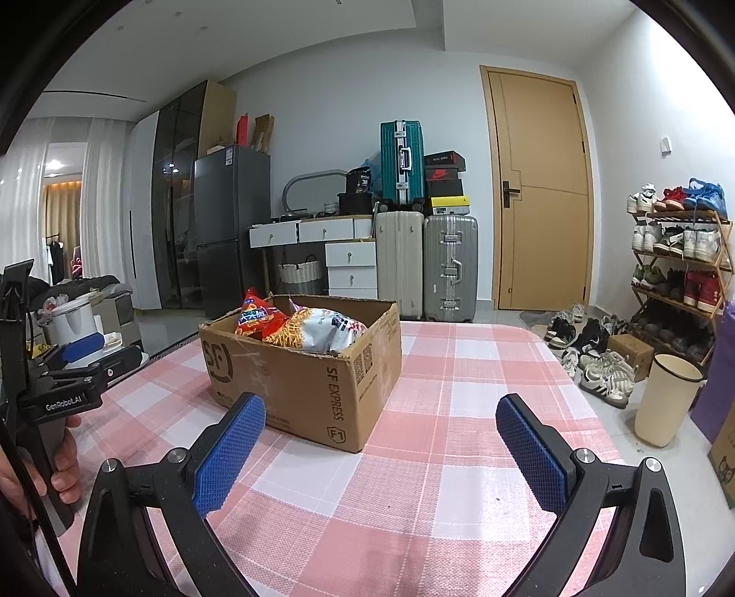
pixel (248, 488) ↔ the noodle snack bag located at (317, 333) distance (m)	0.15
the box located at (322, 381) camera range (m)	0.22
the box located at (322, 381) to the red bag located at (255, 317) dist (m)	0.14
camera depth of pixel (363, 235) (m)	1.83
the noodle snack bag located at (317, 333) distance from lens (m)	0.24
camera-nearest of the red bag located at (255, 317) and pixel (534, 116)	red bag located at (255, 317)
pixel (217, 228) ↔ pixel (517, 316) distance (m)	2.54
